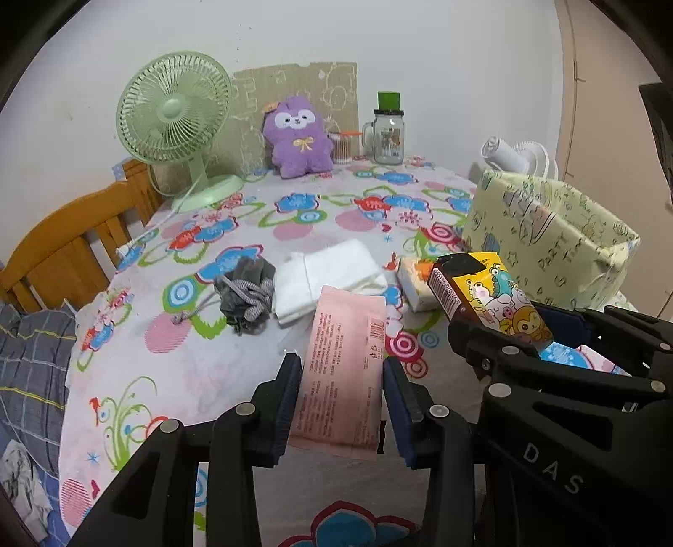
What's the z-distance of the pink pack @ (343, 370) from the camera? Estimated at 116 mm.
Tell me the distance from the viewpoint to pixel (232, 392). Its depth is about 167 mm.
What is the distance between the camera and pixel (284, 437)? Around 78 mm.
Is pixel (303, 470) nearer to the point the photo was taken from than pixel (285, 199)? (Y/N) Y
